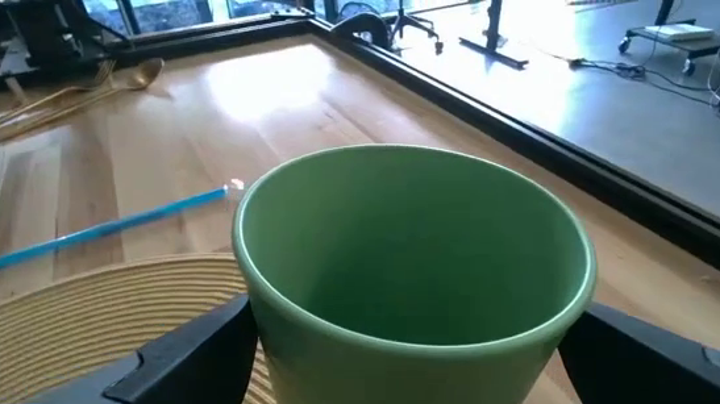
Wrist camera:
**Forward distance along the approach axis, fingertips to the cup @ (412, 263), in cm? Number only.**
3.0

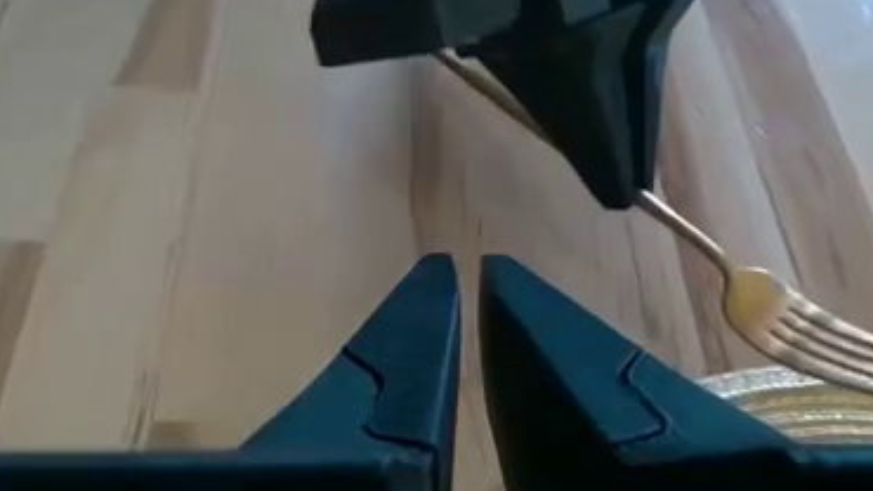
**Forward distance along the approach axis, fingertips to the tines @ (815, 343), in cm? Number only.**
13.2

